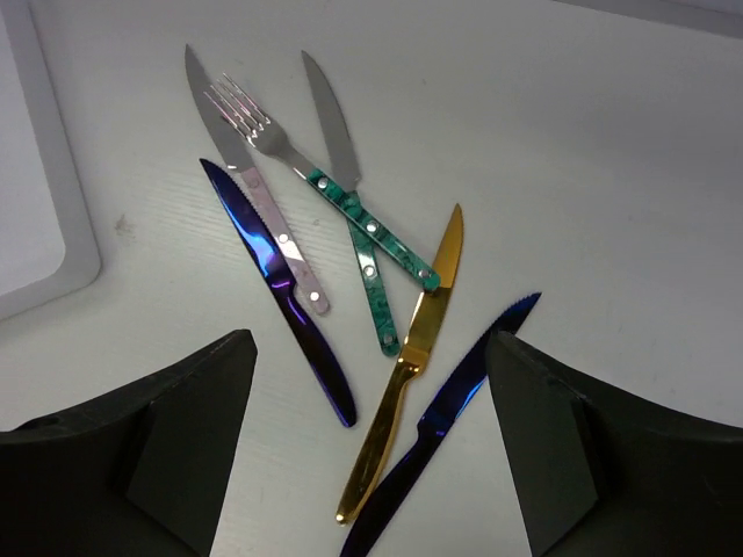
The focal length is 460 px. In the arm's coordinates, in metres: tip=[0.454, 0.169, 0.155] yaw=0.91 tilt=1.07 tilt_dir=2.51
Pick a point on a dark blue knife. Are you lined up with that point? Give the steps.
Dark blue knife: at (460, 400)
Going straight down, the gripper lands at: (380, 358)
Offset right in the image ≈ 0.049 m
Offset up in the image ≈ -0.026 m
Image right, in the arm's axes = (cos(yaw), sin(yaw)) = (cos(0.91), sin(0.91)) = (0.614, 0.790)
Image up, in the arm's axes = (-sin(yaw), cos(yaw)) = (-0.790, 0.614)
Move = offset right · image right + offset up · image up = 0.049 · (0.614, 0.790) + (-0.026) · (-0.790, 0.614) = (0.051, 0.023) m
New position = tip + move = (0.454, 0.169) + (0.051, 0.023) = (0.505, 0.192) m
Distance to move = √(0.051² + 0.023²) = 0.056 m
Lined up (within 0.02 m)? 0.056 ≥ 0.02, so no
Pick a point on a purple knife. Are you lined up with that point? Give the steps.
Purple knife: at (285, 295)
Going straight down, the gripper lands at: (380, 358)
Offset right in the image ≈ -0.064 m
Offset up in the image ≈ 0.042 m
Image right, in the arm's axes = (cos(yaw), sin(yaw)) = (cos(0.91), sin(0.91)) = (0.614, 0.790)
Image up, in the arm's axes = (-sin(yaw), cos(yaw)) = (-0.790, 0.614)
Move = offset right · image right + offset up · image up = -0.064 · (0.614, 0.790) + 0.042 · (-0.790, 0.614) = (-0.072, -0.025) m
New position = tip + move = (0.454, 0.169) + (-0.072, -0.025) = (0.382, 0.144) m
Distance to move = √((-0.072)² + (-0.025)²) = 0.076 m
Lined up (within 0.02 m)? 0.076 ≥ 0.02, so no
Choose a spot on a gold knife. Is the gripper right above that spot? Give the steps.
Gold knife: at (409, 369)
Going straight down, the gripper lands at: (380, 358)
Offset right in the image ≈ 0.018 m
Offset up in the image ≈ -0.007 m
Image right, in the arm's axes = (cos(yaw), sin(yaw)) = (cos(0.91), sin(0.91)) = (0.614, 0.790)
Image up, in the arm's axes = (-sin(yaw), cos(yaw)) = (-0.790, 0.614)
Move = offset right · image right + offset up · image up = 0.018 · (0.614, 0.790) + (-0.007) · (-0.790, 0.614) = (0.017, 0.010) m
New position = tip + move = (0.454, 0.169) + (0.017, 0.010) = (0.471, 0.179) m
Distance to move = √(0.017² + 0.010²) = 0.01972 m
Lined up (within 0.02 m)? 0.01972 < 0.02, so yes
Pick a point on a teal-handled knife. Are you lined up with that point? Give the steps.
Teal-handled knife: at (374, 289)
Going straight down, the gripper lands at: (380, 358)
Offset right in the image ≈ -0.004 m
Offset up in the image ≈ 0.044 m
Image right, in the arm's axes = (cos(yaw), sin(yaw)) = (cos(0.91), sin(0.91)) = (0.614, 0.790)
Image up, in the arm's axes = (-sin(yaw), cos(yaw)) = (-0.790, 0.614)
Move = offset right · image right + offset up · image up = -0.004 · (0.614, 0.790) + 0.044 · (-0.790, 0.614) = (-0.037, 0.024) m
New position = tip + move = (0.454, 0.169) + (-0.037, 0.024) = (0.417, 0.193) m
Distance to move = √((-0.037)² + 0.024²) = 0.044 m
Lined up (within 0.02 m)? 0.044 ≥ 0.02, so no
